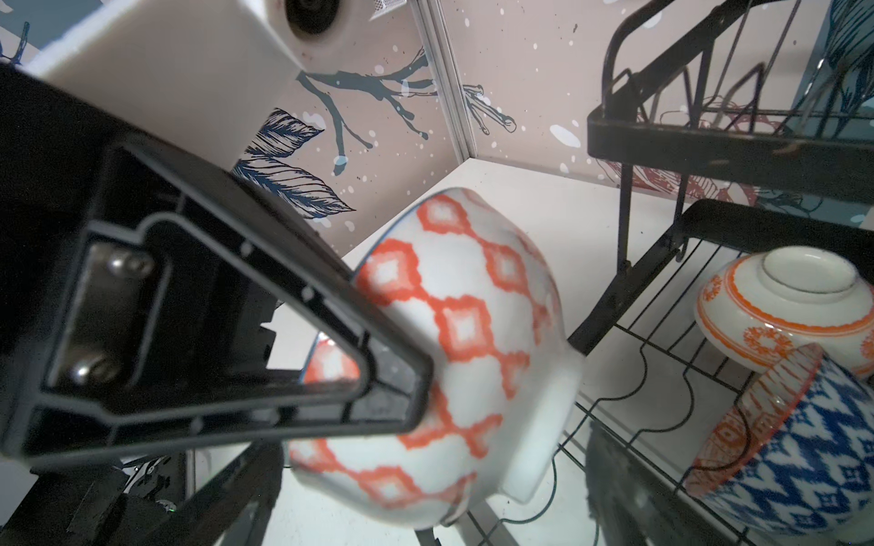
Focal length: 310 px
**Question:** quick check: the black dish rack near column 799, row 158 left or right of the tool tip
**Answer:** Right

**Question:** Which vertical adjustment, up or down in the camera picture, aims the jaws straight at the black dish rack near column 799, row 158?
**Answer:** Up

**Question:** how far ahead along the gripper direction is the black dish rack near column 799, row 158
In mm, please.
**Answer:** 41 mm

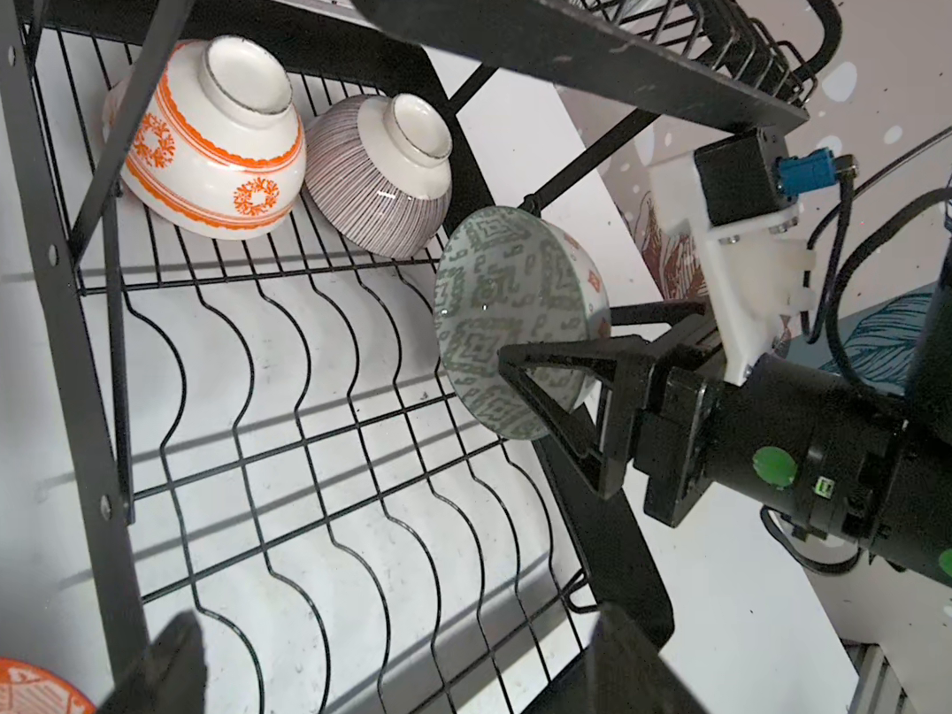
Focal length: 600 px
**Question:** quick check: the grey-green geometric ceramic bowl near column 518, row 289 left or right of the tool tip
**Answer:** Right

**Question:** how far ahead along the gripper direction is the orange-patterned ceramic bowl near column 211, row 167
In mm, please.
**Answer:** 230 mm

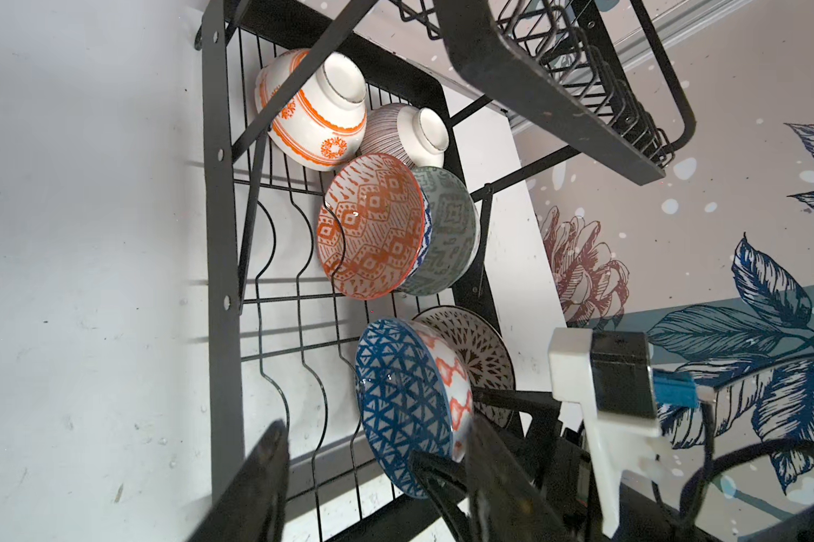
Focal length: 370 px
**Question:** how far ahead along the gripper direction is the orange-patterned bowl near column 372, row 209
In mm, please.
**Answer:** 261 mm

